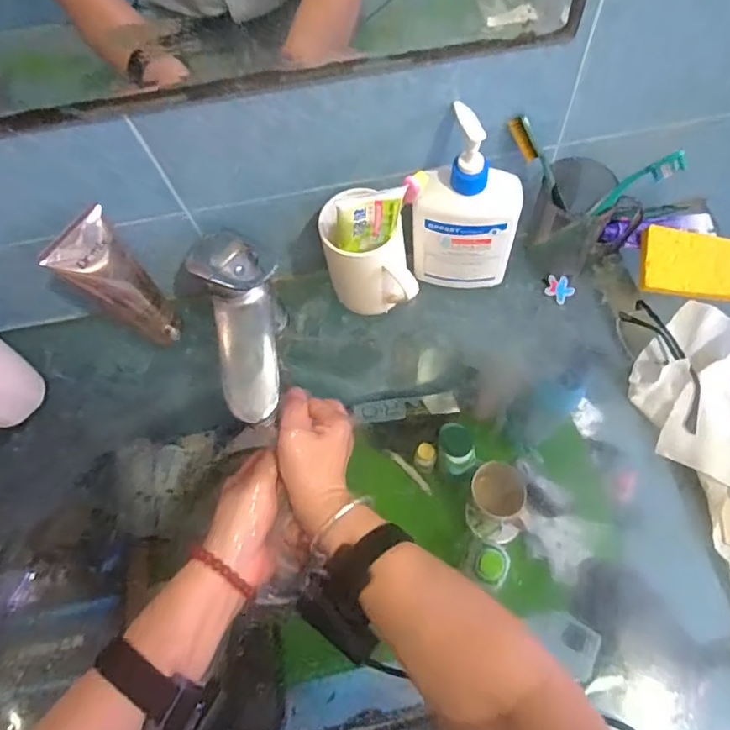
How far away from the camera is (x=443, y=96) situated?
1.222 ft

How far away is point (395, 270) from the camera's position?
1.439ft

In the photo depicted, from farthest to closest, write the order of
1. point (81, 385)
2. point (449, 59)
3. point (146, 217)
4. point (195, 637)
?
point (81, 385)
point (146, 217)
point (195, 637)
point (449, 59)

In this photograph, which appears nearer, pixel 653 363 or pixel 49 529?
pixel 653 363

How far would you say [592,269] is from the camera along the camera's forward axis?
21.55 inches

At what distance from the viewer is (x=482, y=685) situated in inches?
13.00

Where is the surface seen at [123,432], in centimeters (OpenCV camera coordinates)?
(-23.8, 6.3, 55.1)

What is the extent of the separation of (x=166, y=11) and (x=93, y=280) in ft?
1.92

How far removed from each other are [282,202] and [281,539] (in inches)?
11.49

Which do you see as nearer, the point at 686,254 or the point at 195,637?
the point at 195,637

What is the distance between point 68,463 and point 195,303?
0.621 ft

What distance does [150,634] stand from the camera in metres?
0.40

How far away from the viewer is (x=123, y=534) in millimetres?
678

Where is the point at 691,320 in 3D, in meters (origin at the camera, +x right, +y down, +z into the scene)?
(0.327, -0.046, 0.490)

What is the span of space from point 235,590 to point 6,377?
26.6 centimetres

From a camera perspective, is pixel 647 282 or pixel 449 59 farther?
pixel 647 282

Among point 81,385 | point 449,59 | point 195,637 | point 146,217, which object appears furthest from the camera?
point 81,385

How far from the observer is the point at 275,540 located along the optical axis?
46.5cm

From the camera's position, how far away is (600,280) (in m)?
0.54

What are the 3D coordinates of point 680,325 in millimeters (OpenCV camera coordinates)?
(319, -41, 497)

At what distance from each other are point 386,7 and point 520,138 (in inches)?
19.12

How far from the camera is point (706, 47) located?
0.37 m

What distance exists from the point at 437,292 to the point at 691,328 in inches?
10.06
